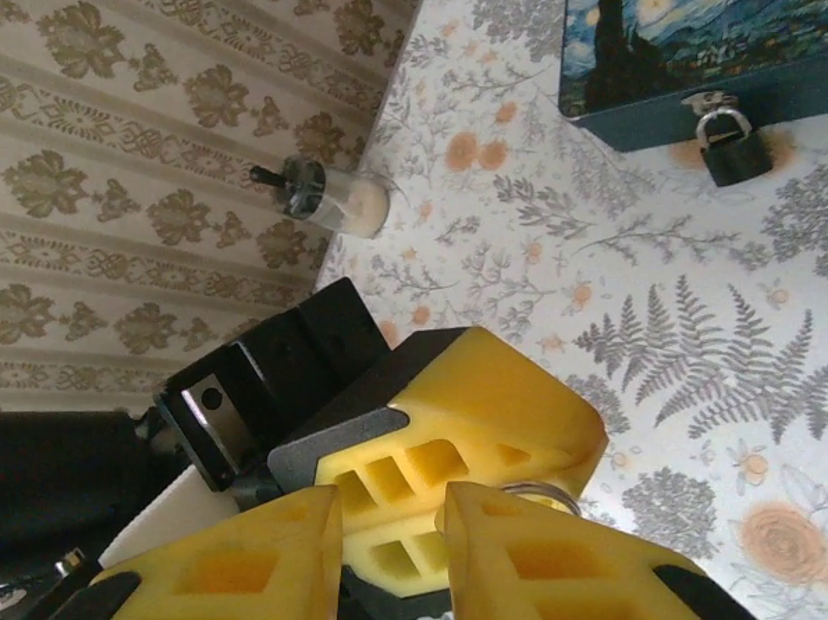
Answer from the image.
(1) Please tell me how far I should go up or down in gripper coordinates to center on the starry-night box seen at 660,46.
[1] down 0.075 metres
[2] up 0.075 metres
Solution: 2
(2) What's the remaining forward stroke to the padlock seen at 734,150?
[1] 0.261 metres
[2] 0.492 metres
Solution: 1
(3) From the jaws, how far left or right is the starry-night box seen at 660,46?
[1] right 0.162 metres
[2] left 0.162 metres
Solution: 1
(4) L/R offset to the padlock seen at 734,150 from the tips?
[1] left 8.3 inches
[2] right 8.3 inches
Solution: 2
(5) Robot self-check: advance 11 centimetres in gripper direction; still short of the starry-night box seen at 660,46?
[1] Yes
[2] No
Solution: 1
